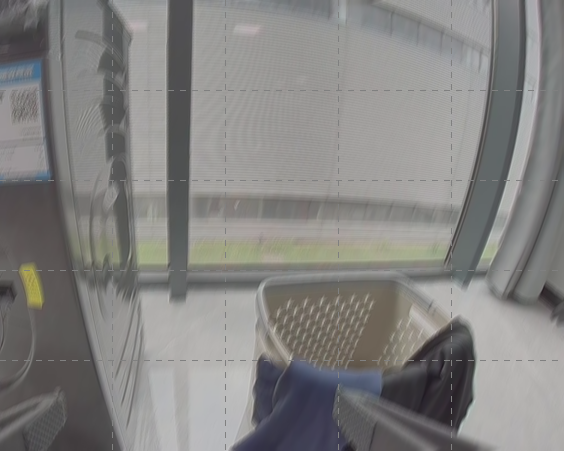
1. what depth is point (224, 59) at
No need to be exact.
It's roughly 91 cm from the lens.
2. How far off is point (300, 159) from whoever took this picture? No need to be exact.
Approximately 114 cm.
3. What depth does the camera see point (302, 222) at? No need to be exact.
It's 126 cm away.
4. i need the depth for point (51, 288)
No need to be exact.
I'd estimate 24 cm.
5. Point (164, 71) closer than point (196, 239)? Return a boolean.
true
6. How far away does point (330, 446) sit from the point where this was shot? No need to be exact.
Looks like 38 cm.
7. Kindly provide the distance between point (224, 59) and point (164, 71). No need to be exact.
Roughly 21 cm in a straight line.
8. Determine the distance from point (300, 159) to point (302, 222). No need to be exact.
It comes to 27 cm.
